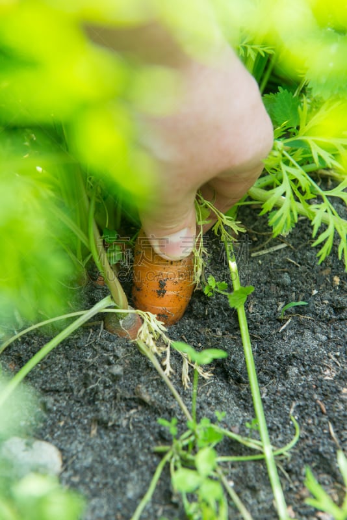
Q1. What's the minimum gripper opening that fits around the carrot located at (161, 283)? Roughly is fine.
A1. approx. 1 inch

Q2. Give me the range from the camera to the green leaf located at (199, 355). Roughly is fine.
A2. approx. 8 inches

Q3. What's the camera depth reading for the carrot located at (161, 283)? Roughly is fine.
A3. approx. 11 inches

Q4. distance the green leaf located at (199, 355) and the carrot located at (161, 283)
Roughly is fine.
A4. approx. 3 inches

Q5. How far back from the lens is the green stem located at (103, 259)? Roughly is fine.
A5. approx. 10 inches

